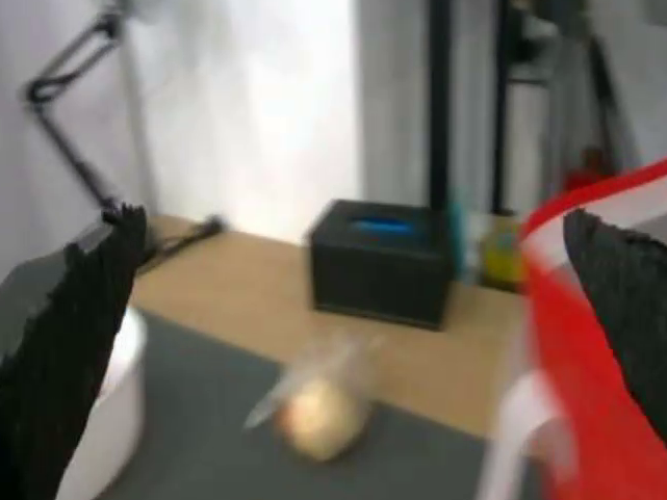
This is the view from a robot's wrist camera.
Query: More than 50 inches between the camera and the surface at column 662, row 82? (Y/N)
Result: Y
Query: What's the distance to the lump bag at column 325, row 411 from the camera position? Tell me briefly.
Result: 21.4 inches from the camera.
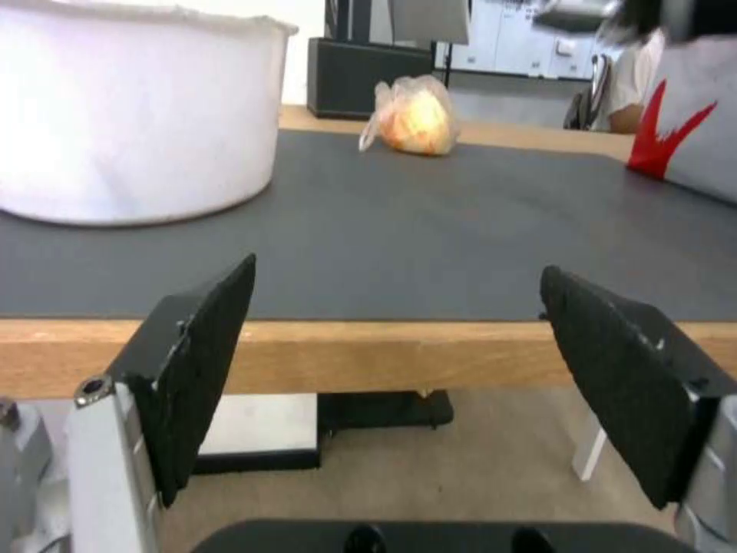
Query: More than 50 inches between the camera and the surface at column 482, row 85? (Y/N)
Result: Y
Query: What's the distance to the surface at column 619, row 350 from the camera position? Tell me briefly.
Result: 3.7 inches from the camera.
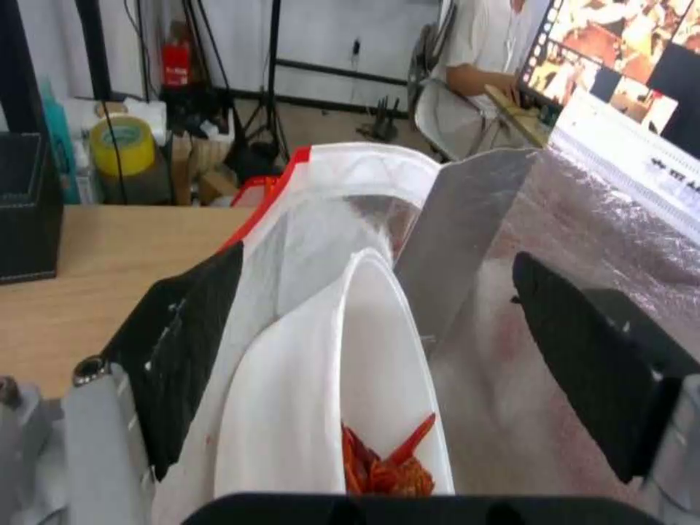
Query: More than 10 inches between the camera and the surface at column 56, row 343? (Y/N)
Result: Y
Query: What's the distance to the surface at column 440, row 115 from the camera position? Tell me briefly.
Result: 73.6 inches from the camera.
